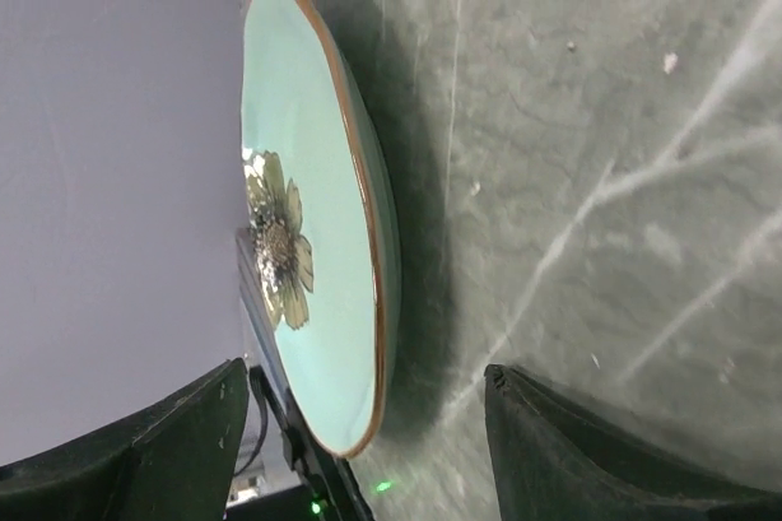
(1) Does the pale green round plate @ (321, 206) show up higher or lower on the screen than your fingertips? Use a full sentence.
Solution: In the photo, the pale green round plate @ (321, 206) appears higher than the fingertips.
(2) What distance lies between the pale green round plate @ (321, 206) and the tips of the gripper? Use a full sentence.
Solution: The distance from the fingertips to the pale green round plate @ (321, 206) is 0.120 m.
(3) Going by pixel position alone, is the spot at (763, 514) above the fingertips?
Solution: No.
